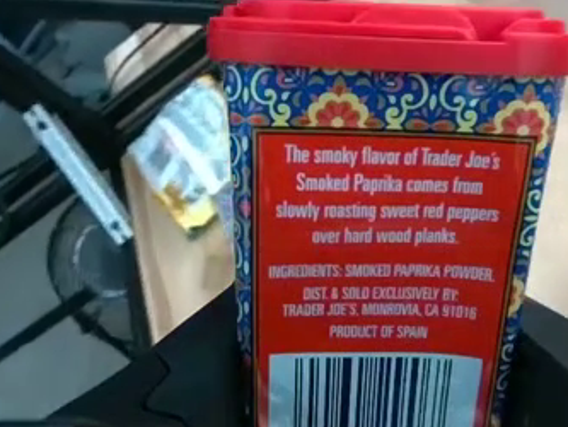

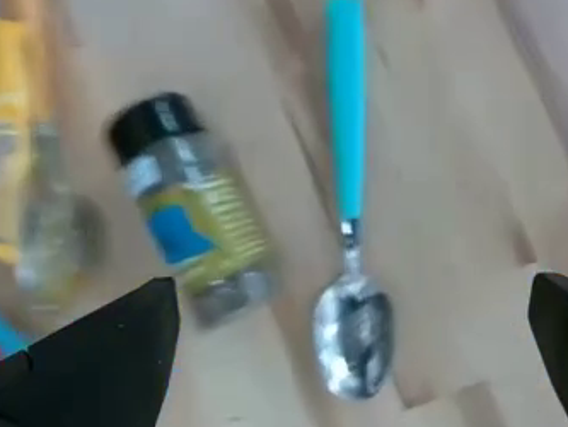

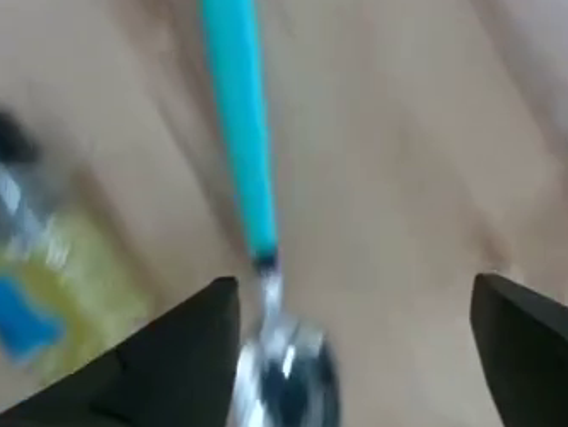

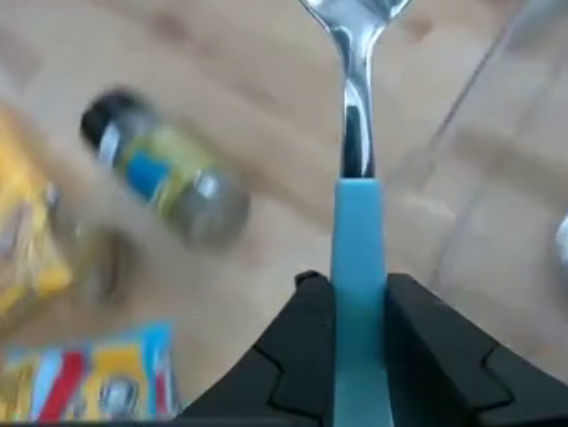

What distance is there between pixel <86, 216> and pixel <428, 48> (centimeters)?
23.2 cm.
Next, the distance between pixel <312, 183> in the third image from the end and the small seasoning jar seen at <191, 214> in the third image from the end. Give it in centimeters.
6.8 cm.
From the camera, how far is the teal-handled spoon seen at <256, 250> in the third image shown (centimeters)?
19.5 cm.
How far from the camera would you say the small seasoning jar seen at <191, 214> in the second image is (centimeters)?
24.3 cm.
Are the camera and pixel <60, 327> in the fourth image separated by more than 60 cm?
No.
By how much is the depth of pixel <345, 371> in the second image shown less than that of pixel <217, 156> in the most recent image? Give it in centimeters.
8.1 cm.
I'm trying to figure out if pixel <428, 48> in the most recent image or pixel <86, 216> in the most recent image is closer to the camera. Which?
Pixel <428, 48> in the most recent image.
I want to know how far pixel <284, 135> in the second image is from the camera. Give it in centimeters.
28.5 cm.
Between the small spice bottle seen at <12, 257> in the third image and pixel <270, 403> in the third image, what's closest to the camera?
The small spice bottle seen at <12, 257> in the third image.
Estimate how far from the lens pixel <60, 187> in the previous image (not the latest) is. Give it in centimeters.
18.3 cm.
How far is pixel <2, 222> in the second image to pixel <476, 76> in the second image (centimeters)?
23.9 cm.
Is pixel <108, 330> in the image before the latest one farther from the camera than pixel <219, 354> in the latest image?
No.
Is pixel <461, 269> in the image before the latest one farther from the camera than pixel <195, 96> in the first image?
No.
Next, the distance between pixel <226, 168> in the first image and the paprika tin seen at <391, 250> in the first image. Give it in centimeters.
41.1 cm.
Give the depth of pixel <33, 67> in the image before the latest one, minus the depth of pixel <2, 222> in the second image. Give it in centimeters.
-5.9 cm.
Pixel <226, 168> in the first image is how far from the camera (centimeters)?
47.4 cm.
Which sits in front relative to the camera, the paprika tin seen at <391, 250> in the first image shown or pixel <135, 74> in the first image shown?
The paprika tin seen at <391, 250> in the first image shown.
